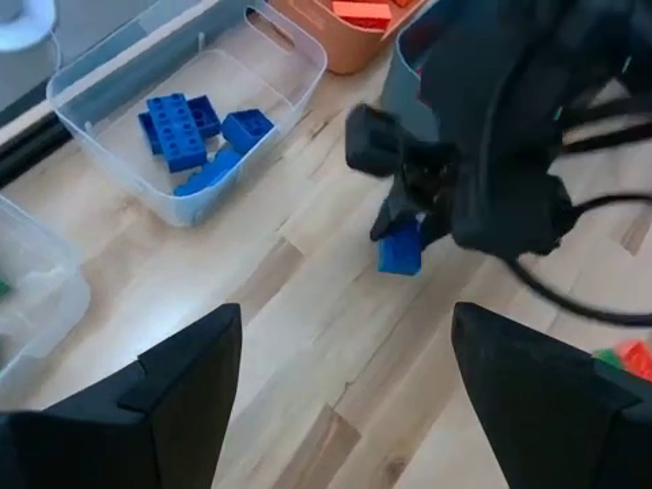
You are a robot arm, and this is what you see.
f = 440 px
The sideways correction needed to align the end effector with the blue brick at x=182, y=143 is 112 mm to the left.
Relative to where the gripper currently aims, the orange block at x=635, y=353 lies 302 mm to the right and 180 mm down.
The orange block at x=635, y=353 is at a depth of 413 mm.
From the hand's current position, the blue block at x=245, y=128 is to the left.
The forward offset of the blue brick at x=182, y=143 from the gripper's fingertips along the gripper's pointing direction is 270 mm.
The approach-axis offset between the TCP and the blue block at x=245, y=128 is 312 mm.
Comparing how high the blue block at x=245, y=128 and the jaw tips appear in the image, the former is higher.
